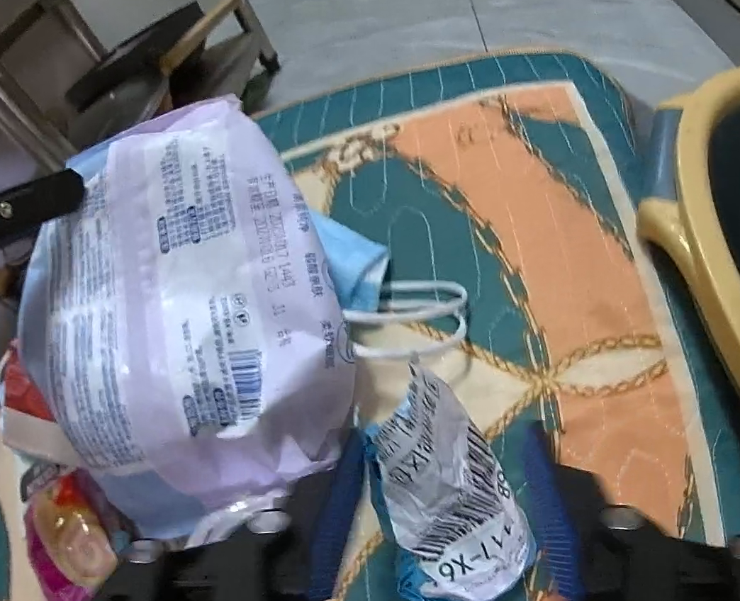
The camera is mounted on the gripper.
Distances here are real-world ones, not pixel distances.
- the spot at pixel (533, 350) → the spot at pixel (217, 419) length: 11.5cm
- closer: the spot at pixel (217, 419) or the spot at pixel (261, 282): the spot at pixel (217, 419)
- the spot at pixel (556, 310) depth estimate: 15.7cm
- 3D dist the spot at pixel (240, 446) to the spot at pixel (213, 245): 7.2cm
